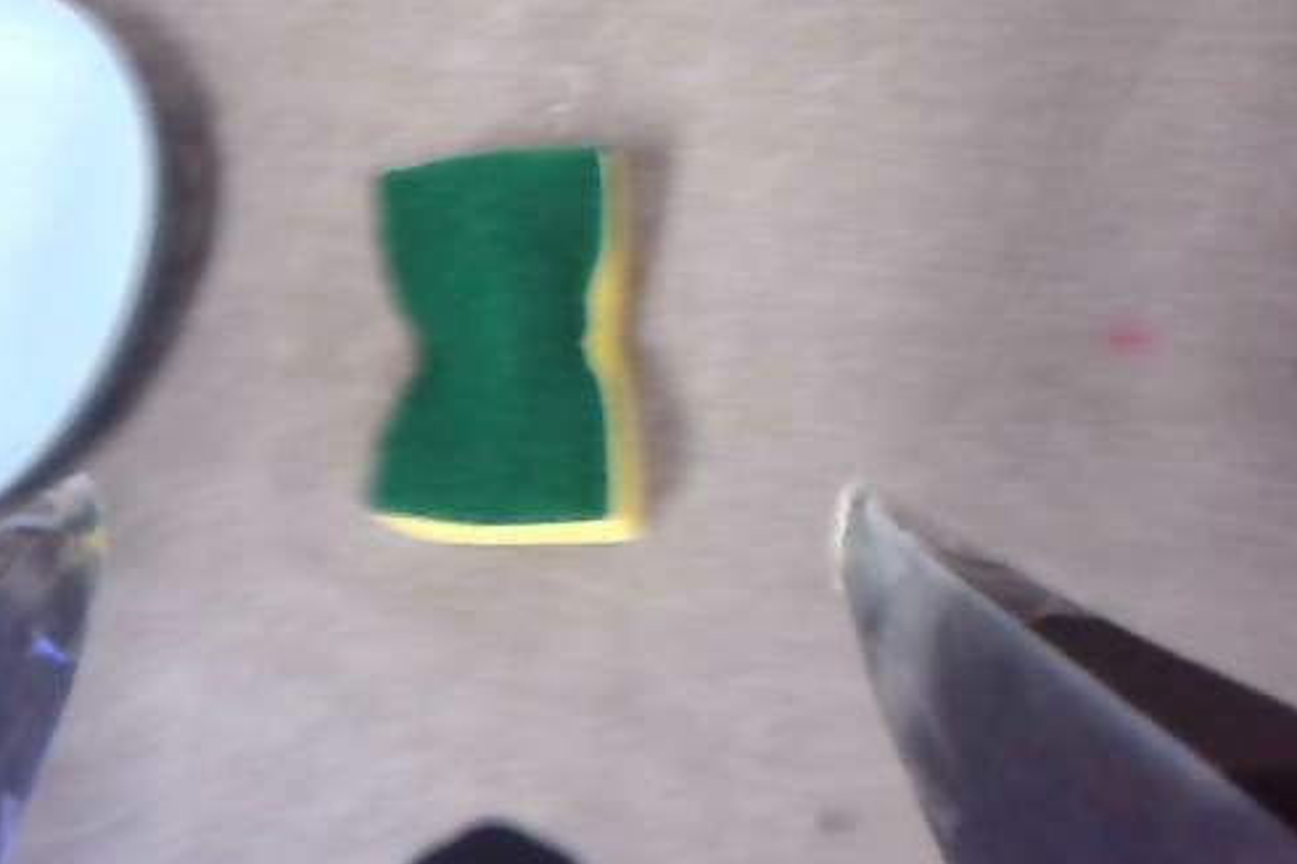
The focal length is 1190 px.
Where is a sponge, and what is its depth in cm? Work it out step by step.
Position in the image: (511, 437)
Edges: (507, 149), (507, 542)
Span in the image = 542 - 149 = 393 px
Real span: about 10.4 cm
Depth = focal length * real span / span in the image = 1190 * 10.4 / 393 = 31.5 cm
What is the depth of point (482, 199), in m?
0.32
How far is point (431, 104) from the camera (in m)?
0.38
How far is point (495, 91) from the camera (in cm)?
36.9
